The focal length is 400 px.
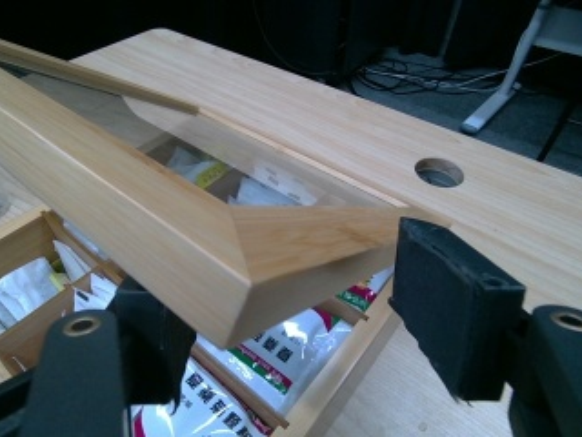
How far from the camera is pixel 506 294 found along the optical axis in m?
0.07

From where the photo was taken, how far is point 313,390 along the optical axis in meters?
0.18

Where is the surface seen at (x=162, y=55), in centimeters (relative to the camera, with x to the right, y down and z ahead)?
(-20.0, -25.3, 60.0)

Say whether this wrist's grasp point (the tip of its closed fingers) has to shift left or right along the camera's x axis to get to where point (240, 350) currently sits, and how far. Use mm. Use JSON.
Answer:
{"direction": "left", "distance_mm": 28}

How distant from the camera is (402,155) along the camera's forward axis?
44.4cm

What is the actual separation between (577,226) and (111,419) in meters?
0.44

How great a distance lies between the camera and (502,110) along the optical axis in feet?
6.10

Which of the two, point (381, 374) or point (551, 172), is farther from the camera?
point (551, 172)

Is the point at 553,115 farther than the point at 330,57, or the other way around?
the point at 553,115

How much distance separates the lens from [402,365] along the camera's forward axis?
10.77 inches

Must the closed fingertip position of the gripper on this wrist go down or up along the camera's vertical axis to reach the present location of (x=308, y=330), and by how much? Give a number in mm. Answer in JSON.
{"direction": "down", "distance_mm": 54}

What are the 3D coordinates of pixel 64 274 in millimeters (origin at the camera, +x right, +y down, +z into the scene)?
(-161, 39, 270)

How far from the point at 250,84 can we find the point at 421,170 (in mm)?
259

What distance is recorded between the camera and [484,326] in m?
0.07

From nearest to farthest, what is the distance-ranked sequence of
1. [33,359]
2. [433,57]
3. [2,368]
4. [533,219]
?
1. [2,368]
2. [33,359]
3. [533,219]
4. [433,57]

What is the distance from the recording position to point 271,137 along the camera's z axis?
457 millimetres

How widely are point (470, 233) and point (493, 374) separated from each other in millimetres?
316

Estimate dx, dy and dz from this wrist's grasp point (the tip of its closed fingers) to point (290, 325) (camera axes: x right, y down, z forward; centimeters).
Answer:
(-0.2, 5.1, 10.0)

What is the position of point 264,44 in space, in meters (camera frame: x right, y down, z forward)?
(-0.120, -0.776, 1.757)

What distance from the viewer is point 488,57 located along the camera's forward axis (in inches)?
86.08

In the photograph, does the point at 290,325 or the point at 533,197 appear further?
the point at 533,197

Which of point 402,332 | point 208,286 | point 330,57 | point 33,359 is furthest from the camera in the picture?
point 330,57

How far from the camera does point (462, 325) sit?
73 mm

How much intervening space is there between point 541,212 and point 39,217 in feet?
1.40

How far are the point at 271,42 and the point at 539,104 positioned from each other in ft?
4.17

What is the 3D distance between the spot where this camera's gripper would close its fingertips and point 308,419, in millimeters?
104

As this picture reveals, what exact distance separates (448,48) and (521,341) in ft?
7.91
